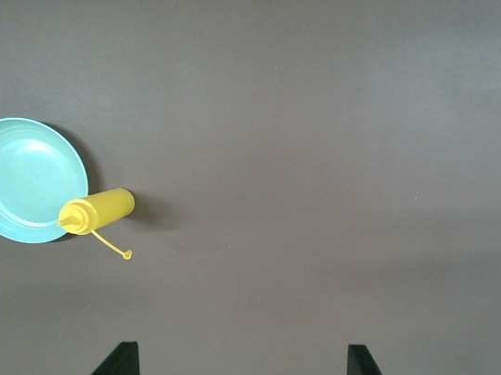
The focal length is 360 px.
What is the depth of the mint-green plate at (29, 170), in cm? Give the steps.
Physical size ≈ 19.7 cm
Edge pixels: (29, 120), (29, 242)
Size in the image = 242 - 120 = 122 px
Distance = focal length * physical size / size in the image = 360 * 19.7 / 122 = 58.1 cm
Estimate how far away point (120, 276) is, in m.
0.619
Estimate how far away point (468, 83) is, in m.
0.555
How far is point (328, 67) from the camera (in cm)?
54.9
